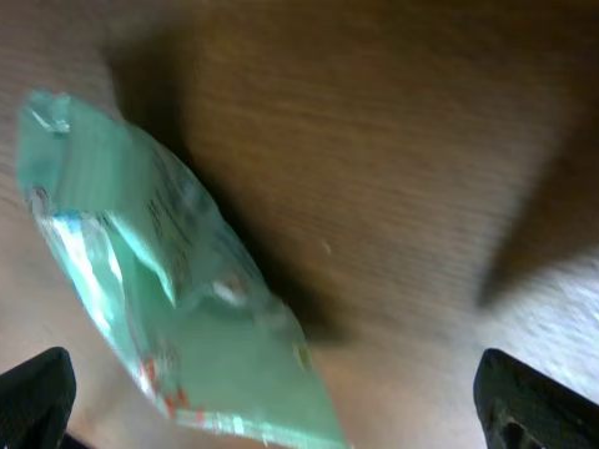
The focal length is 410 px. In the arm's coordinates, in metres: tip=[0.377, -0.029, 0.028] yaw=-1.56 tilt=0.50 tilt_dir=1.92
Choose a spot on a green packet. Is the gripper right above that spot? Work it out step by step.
Green packet: pixel (201, 332)
Going straight down, the gripper lands at: (327, 275)
Offset right in the image ~ -0.022 m
Offset up in the image ~ -0.003 m
Image right, in the arm's axes = (cos(yaw), sin(yaw)) = (cos(-1.56), sin(-1.56)) = (0.011, -1.000)
Image up, in the arm's axes = (-sin(yaw), cos(yaw)) = (1.000, 0.011)
Move = offset right * image right + offset up * image up = -0.022 * (0.011, -1.000) + (-0.003) * (1.000, 0.011) = (-0.003, 0.022) m
New position = tip + move = (0.377, -0.029) + (-0.003, 0.022) = (0.374, -0.007) m
Distance to move = sqrt((-0.003)**2 + 0.022**2) = 0.022 m
Lined up (within 0.02 m)? 0.022 >= 0.02, so no
